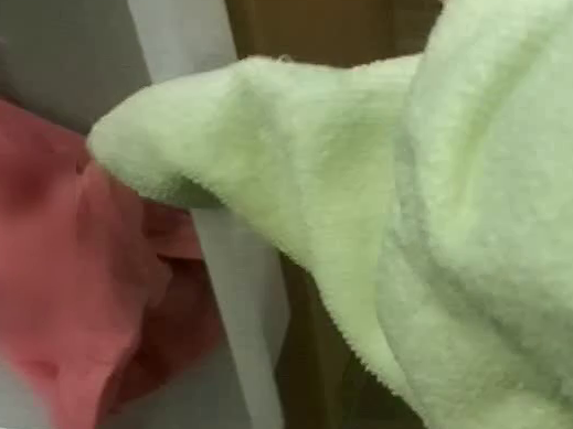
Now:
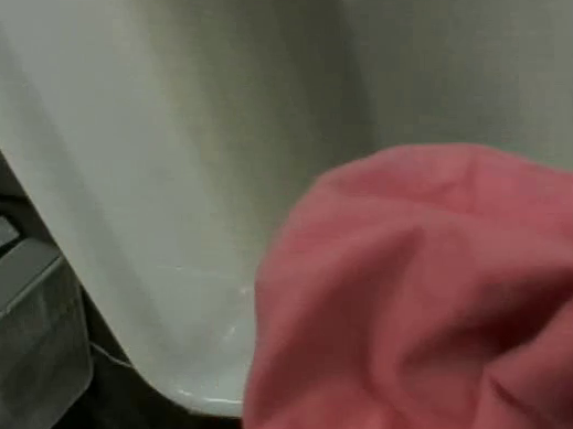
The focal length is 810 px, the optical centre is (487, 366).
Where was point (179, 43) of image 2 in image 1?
out of view
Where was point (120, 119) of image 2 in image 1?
out of view
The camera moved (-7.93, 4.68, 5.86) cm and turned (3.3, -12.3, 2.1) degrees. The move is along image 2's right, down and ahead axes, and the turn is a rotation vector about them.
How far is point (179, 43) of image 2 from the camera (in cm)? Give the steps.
Match in image 1: out of view, so can't triangulate
Estimated depth ≈ 40.4 cm
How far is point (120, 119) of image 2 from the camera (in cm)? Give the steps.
Match in image 1: out of view, so can't triangulate
Estimated depth ≈ 39.3 cm
